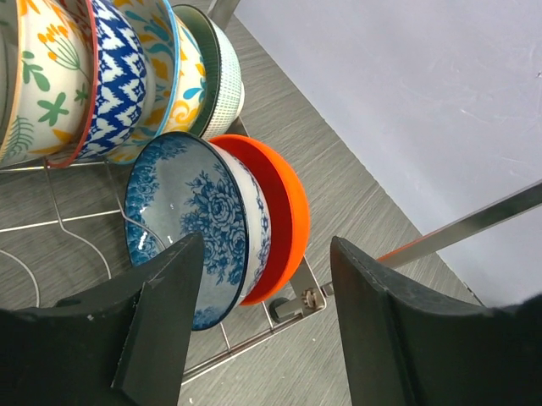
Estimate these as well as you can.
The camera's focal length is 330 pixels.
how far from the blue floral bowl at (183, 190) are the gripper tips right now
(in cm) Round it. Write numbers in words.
ten centimetres
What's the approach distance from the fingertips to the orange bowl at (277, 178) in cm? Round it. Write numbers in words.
six centimetres
